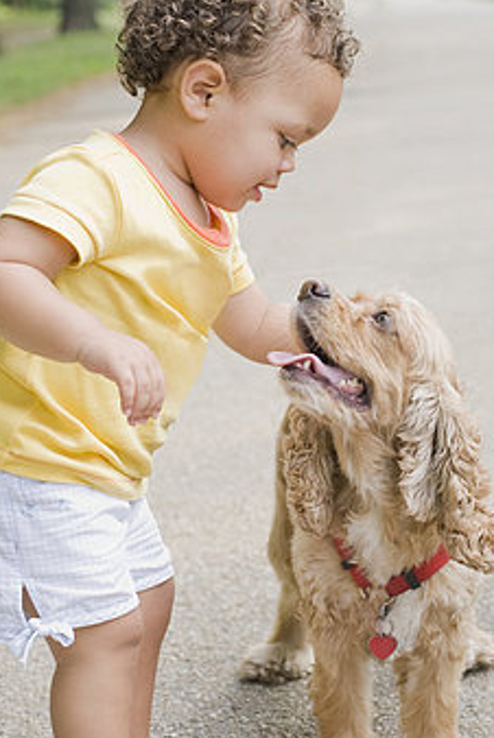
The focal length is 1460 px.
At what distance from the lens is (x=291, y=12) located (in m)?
2.64

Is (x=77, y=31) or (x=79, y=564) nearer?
(x=79, y=564)

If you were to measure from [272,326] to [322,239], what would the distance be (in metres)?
5.99

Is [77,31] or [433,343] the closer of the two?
[433,343]

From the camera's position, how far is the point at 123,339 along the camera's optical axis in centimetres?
240

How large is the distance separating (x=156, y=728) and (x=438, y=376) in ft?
3.65

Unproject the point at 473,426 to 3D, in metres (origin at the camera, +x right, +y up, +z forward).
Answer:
(0.44, -0.11, 2.85)

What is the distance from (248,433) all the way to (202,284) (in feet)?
9.05

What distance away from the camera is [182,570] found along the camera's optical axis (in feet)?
13.9

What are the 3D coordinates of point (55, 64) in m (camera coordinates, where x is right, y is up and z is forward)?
(-2.97, 4.73, 22.65)

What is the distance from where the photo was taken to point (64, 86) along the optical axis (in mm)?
20473

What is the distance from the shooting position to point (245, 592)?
4.08 m

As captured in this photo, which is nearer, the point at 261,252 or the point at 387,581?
the point at 387,581

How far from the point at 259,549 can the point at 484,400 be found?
168 cm

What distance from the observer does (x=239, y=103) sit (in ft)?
8.70

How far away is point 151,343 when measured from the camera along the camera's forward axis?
8.77 ft

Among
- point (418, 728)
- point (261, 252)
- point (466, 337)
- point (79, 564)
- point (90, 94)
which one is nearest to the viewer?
point (79, 564)

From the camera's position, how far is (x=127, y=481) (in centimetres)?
271

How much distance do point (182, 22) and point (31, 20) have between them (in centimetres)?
4065

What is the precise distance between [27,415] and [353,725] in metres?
1.04

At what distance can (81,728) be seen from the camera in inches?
102

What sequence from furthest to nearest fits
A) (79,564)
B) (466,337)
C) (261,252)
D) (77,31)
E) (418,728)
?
(77,31), (261,252), (466,337), (418,728), (79,564)

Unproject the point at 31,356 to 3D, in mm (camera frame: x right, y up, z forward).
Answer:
(-385, 21, 2607)
